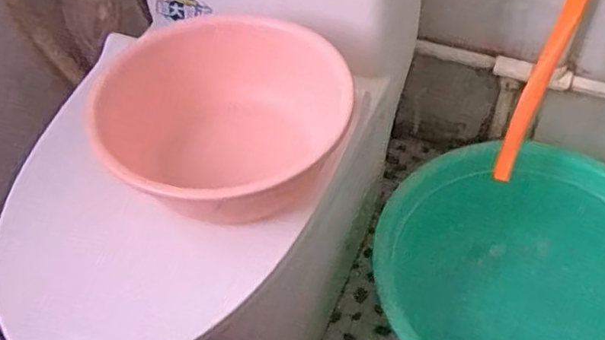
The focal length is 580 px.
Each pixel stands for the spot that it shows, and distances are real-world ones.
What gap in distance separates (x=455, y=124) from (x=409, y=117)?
0.096 meters

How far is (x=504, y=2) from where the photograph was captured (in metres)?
0.975

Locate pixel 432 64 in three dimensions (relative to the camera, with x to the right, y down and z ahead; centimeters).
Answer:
(26.6, -20.8, 117.5)

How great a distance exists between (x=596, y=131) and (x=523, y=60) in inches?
8.18

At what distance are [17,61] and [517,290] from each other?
42.46 inches

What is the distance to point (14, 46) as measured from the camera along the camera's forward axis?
1.250 meters

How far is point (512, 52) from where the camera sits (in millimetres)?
1005

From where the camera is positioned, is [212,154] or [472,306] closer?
[212,154]

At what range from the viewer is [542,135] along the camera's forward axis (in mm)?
1088

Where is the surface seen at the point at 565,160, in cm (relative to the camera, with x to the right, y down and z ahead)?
(44.9, -1.5, 95.3)

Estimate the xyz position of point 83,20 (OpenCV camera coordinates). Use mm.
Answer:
(-416, -283, 1198)

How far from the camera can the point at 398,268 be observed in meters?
0.903

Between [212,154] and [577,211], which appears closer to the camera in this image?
[212,154]

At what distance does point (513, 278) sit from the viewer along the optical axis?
0.890 metres

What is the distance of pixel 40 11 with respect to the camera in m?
1.158

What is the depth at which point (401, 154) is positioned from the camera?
1.233 meters

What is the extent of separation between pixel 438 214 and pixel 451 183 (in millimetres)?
55

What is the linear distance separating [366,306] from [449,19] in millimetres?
528

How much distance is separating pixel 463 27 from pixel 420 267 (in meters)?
0.425

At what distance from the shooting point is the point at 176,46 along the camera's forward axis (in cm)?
71.2

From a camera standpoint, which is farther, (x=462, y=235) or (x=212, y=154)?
(x=462, y=235)
